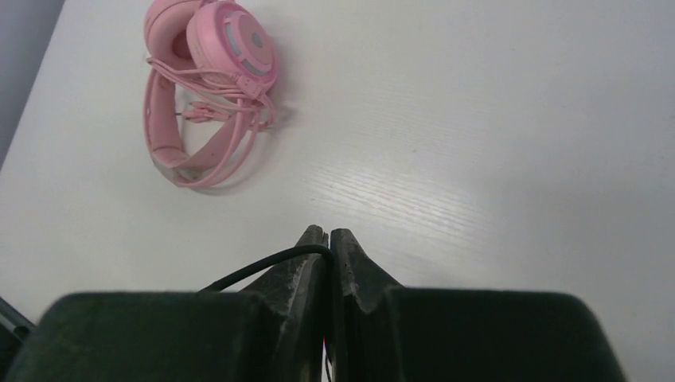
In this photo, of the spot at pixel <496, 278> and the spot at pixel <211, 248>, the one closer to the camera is the spot at pixel <496, 278>.
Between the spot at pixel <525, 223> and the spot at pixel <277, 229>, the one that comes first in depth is the spot at pixel <525, 223>.
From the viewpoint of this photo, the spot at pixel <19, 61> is 63 cm away.
